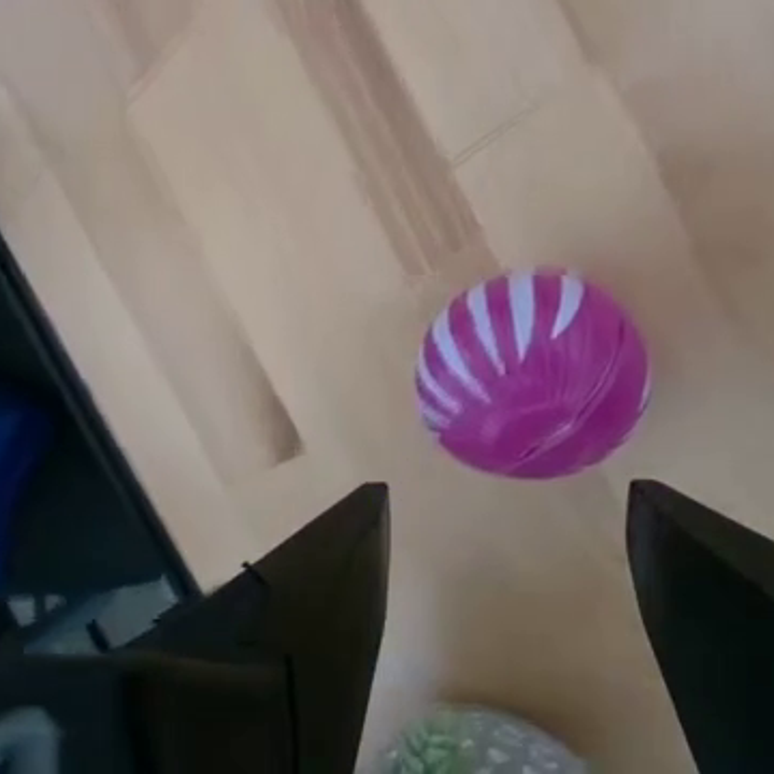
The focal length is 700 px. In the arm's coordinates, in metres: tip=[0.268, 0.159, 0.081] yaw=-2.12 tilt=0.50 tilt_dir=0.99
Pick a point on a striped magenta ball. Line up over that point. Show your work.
Striped magenta ball: at (534, 373)
Going straight down, the gripper lands at: (594, 415)
Error right in the image ≈ -0.012 m
Error up in the image ≈ 0.009 m
Image right, in the arm's axes = (cos(yaw), sin(yaw)) = (cos(-2.12), sin(-2.12)) = (-0.522, -0.853)
Image up, in the arm's axes = (-sin(yaw), cos(yaw)) = (0.853, -0.522)
Move = error right × image right + error up × image up = -0.012 × (-0.522, -0.853) + 0.009 × (0.853, -0.522) = (0.014, 0.006) m
Goal = tip + move = (0.268, 0.159) + (0.014, 0.006) = (0.282, 0.165) m
Length of the move = √(0.014² + 0.006²) = 0.015 m
Lined up before moving (within 0.02 m)? 0.015 < 0.02, so yes
